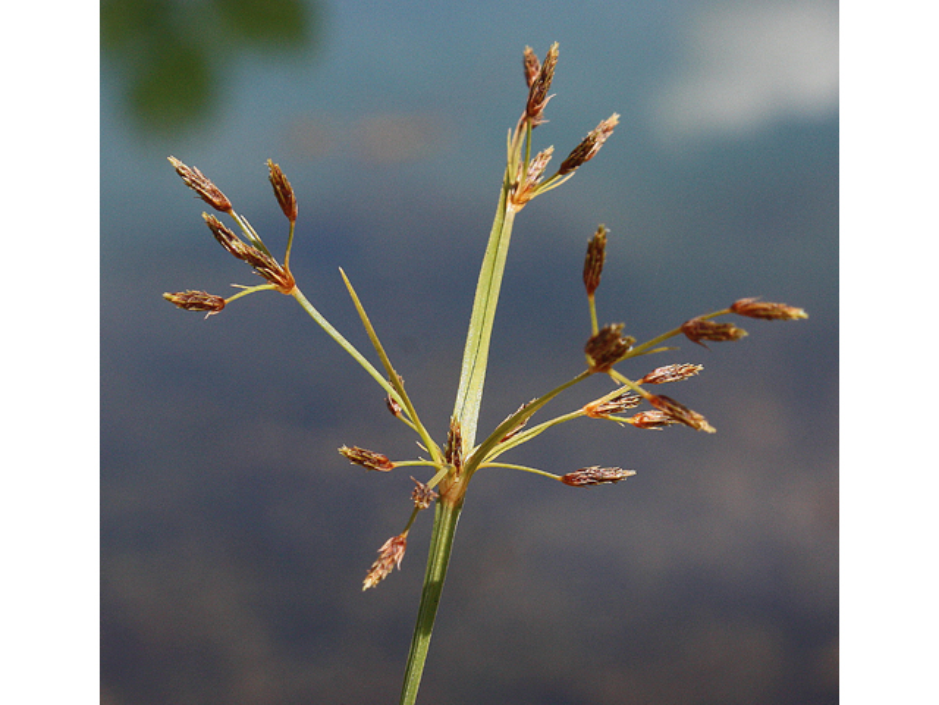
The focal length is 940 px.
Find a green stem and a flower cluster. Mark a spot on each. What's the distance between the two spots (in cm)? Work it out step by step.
Green stem: at (483, 320), depth ≈ 9.2 cm
Flower cluster: at (517, 423), depth ≈ 8.6 cm
Difference in the image plane ≈ 1.0 cm
Depth difference = 9.2 − 8.6 = 0.6 cm
Distance = √(difference in the image plane² + depth difference²) = √(1.0² + 0.6²) = 1.2 cm
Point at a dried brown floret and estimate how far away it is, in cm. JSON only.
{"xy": [596, 476], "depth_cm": 8.8}
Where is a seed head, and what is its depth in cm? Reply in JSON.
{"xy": [540, 87], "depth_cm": 8.7}
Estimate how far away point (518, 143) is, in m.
0.093
